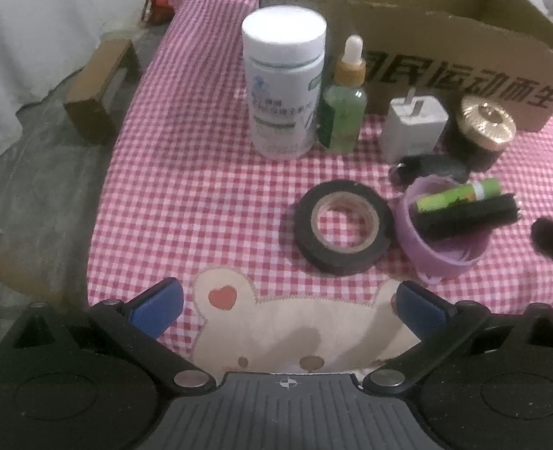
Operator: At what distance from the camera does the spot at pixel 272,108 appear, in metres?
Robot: 0.208
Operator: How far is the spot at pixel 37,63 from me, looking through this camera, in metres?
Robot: 0.884
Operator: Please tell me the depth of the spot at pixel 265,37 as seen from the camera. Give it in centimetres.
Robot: 16.7
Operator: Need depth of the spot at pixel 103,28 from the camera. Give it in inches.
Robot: 46.3
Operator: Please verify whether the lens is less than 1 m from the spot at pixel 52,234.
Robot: yes
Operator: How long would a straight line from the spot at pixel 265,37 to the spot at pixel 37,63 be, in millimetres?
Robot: 1234
